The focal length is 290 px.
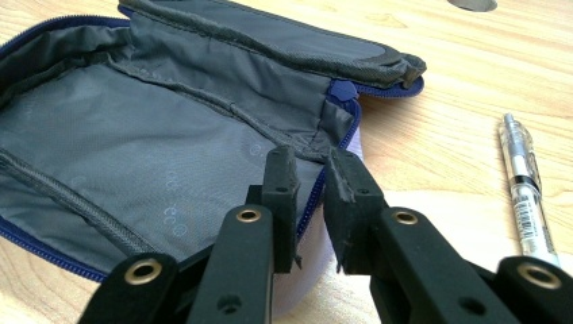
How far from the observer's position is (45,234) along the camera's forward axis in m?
0.123

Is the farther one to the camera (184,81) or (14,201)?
(184,81)

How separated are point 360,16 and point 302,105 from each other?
164mm

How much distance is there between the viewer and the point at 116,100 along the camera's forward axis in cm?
18.3

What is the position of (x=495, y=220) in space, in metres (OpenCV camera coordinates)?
(0.105, 0.030, 0.146)

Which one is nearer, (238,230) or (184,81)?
(238,230)

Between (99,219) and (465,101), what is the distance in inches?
8.92

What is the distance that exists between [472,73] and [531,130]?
6.1cm

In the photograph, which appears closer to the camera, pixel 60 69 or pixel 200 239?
pixel 200 239

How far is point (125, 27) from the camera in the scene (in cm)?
20.2

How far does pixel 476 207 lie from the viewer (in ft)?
0.494

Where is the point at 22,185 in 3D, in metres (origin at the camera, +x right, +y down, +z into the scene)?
(-0.129, 0.012, 0.143)

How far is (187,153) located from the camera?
0.517 feet

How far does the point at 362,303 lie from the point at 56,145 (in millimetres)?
175

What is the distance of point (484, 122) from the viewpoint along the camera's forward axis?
189 millimetres

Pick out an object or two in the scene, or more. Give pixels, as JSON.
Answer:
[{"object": "clear pen", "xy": [522, 182]}]

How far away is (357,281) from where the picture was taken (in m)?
0.127

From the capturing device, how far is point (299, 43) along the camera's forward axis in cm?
16.2
